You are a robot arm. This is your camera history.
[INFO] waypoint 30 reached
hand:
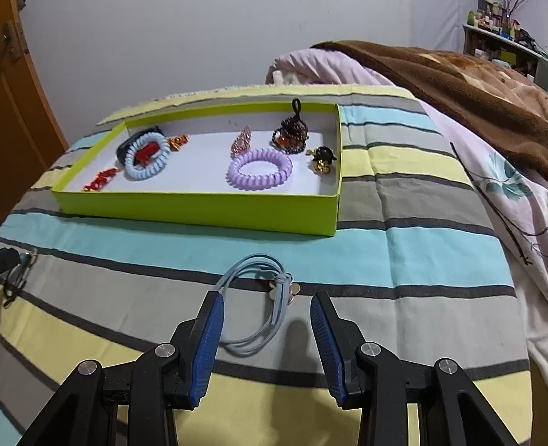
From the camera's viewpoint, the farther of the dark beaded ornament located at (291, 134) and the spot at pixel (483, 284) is the dark beaded ornament located at (291, 134).
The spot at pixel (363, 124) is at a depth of 26.6 cm.
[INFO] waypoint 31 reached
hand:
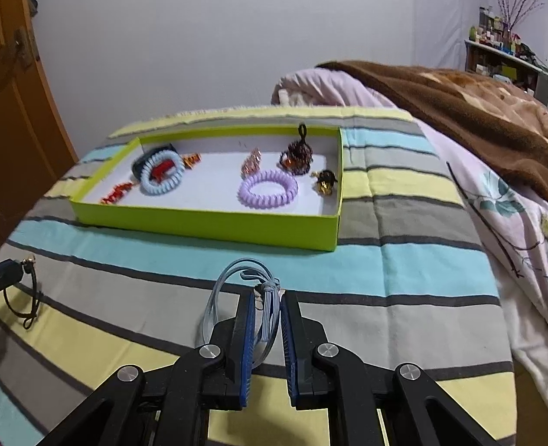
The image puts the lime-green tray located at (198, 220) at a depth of 19.5 cm.
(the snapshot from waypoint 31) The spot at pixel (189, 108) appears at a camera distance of 121.3 cm.
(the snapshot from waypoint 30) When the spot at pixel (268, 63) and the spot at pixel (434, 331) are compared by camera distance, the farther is the spot at pixel (268, 63).
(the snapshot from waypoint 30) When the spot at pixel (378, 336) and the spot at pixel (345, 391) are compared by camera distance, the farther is the spot at pixel (378, 336).
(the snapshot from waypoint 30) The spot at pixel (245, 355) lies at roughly 12.2 cm from the camera.
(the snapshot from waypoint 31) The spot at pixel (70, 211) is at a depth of 27.2 cm.
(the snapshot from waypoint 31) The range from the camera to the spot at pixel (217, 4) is 90.7 cm.
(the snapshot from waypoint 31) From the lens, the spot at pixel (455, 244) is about 17.7 cm away.
